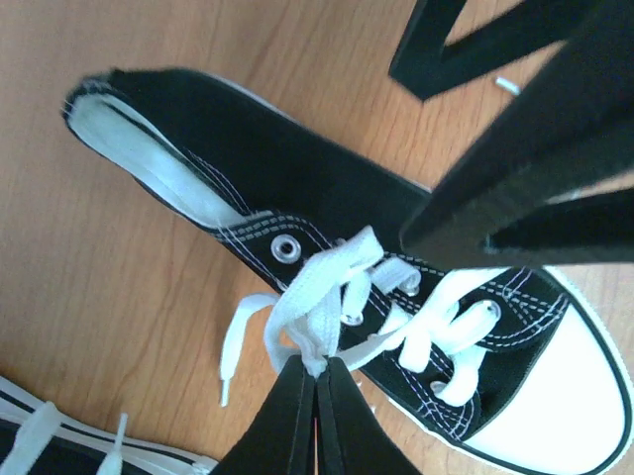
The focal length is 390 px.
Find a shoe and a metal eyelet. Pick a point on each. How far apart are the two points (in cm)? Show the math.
Shoe: pixel (498, 358), depth ≈ 14.8 cm
Metal eyelet: pixel (284, 246), depth ≈ 13.5 cm
Difference in the image plane ≈ 9.2 cm
Depth difference = 14.8 - 13.5 = 1.3 cm
Distance = √(difference in the image plane² + depth difference²) = √(9.2² + 1.3²) = 9.3 cm
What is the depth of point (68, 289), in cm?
20.5
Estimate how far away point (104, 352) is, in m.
0.205
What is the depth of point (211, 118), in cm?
16.0
